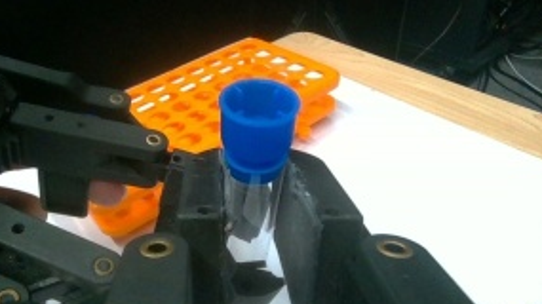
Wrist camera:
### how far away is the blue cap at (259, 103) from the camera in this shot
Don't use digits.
Three inches.

